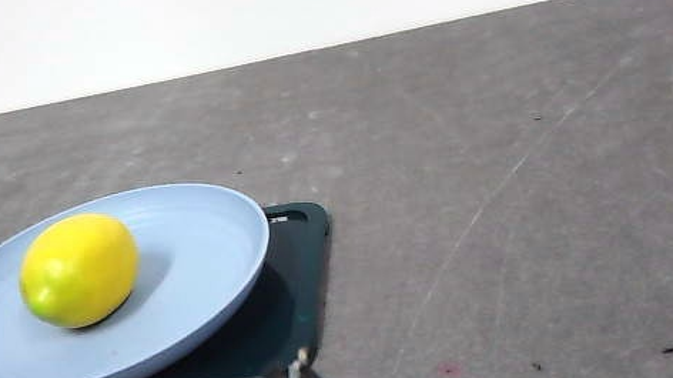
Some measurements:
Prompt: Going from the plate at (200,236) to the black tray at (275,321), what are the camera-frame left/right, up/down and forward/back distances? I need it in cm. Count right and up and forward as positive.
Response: (+4.9, -4.7, -7.5)

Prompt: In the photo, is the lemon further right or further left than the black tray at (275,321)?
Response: left

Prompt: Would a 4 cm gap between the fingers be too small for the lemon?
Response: Yes

